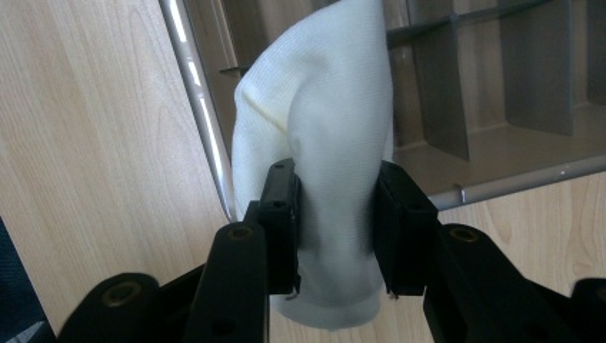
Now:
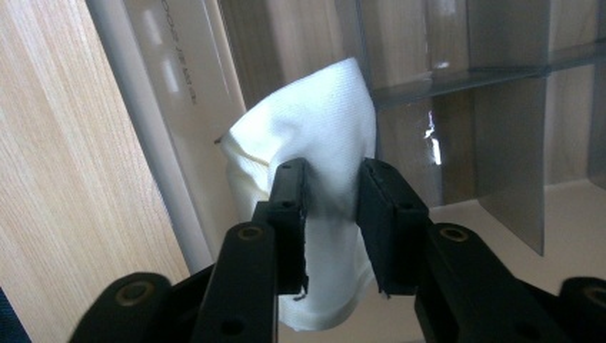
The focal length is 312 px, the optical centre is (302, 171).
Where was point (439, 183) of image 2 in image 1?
[395, 128]
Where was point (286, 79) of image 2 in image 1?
[270, 42]
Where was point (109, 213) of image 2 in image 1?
[118, 162]
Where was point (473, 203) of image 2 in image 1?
[423, 143]
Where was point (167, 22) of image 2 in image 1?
out of view
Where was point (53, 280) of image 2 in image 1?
[62, 230]
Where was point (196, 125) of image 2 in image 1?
[208, 51]
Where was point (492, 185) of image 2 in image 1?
[434, 122]
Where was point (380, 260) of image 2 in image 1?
on the gripper
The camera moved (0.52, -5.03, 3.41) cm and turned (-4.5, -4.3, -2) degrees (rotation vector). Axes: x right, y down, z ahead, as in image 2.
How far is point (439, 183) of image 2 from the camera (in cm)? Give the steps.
Same point in image 1: (395, 128)
Lens distortion: small
Without the rotation = (395, 128) rotated by (4.5, 4.3, 2) degrees = (425, 105)
Disparity in y = 105 - 183 = -78 px
Pixels from centre = 105 - 171 = -66 px
Depth = (focal length * move down - pixels from centre * move ahead) / disparity = (312 * (-5.03) - (-66) * 3.41) / (-78) = (-1569.36 - (-225.06)) / (-78) = -1344.3 / (-78) = 17.2 cm
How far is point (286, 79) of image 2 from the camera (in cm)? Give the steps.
Same point in image 1: (270, 42)
Lens distortion: small
Without the rotation = (270, 42) rotated by (4.5, 4.3, 2) degrees = (298, 12)
Disparity in y = 12 - 79 = -67 px
Pixels from centre = 12 - 171 = -159 px
Depth = (focal length * move down - pixels from centre * move ahead) / disparity = (312 * (-5.03) - (-159) * 3.41) / (-67) = (-1569.36 - (-542.19)) / (-67) = -1027.17 / (-67) = 15.3 cm
